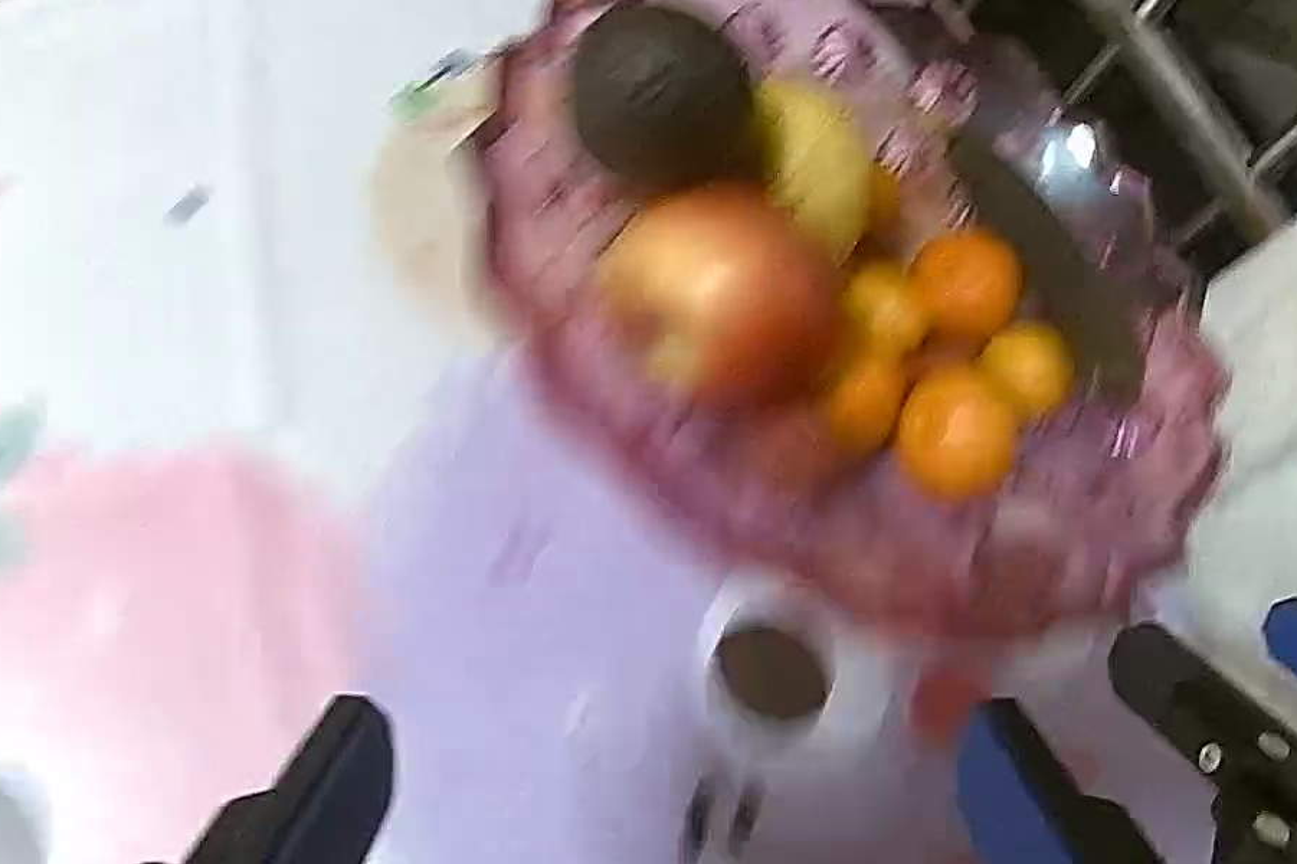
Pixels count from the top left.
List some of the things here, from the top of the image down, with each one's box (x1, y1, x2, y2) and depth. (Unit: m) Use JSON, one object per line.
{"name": "dark avocado", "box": [571, 1, 763, 197], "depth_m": 0.214}
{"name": "yellow pear", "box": [757, 76, 874, 264], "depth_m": 0.257}
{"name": "small orange tangerine", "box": [868, 163, 904, 236], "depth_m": 0.312}
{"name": "red apple", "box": [596, 183, 841, 408], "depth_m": 0.223}
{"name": "small orange tangerine", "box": [908, 229, 1023, 343], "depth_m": 0.298}
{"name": "small orange tangerine", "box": [844, 262, 930, 356], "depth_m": 0.295}
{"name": "small orange tangerine", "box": [977, 321, 1075, 420], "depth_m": 0.286}
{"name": "small orange tangerine", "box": [821, 348, 908, 458], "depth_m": 0.271}
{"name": "small orange tangerine", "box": [895, 367, 1019, 501], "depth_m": 0.261}

